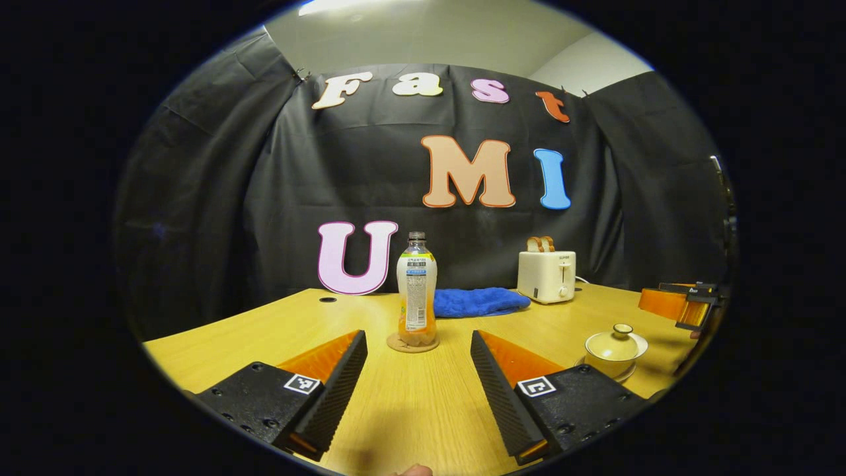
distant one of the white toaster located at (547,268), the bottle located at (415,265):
the white toaster
